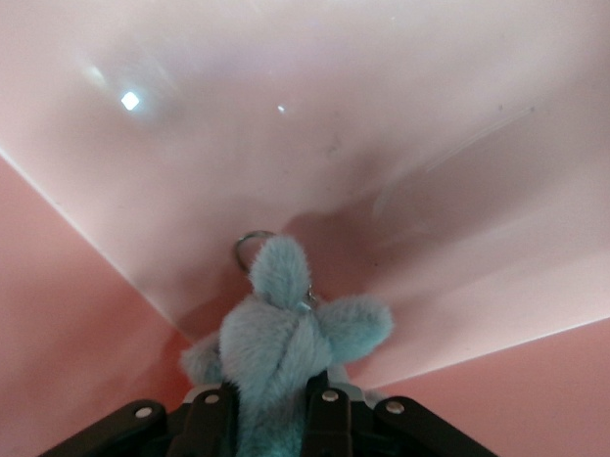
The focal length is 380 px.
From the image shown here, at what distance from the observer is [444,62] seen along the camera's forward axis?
0.121 m

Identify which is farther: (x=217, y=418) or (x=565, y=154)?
(x=565, y=154)

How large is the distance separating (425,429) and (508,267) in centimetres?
9.1

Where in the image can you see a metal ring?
(252, 249)

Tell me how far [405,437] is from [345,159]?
91mm

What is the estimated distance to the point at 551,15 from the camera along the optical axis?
11.2cm

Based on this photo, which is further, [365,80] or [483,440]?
[483,440]

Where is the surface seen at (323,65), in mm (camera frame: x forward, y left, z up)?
(124, -6, 54)

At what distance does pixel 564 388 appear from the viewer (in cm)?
16.3

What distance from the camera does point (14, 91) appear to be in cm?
13.5

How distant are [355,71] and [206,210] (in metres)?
0.079

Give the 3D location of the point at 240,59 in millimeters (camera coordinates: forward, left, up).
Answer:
(124, 21, 56)

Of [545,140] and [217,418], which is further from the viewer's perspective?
[545,140]

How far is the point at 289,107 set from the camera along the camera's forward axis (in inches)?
5.19

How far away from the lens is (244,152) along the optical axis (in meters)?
0.142

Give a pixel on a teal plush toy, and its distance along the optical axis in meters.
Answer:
[283,335], 0.132 meters

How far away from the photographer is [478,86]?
12.4 centimetres

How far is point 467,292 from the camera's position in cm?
17.1

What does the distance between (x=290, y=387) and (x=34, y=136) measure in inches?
5.23
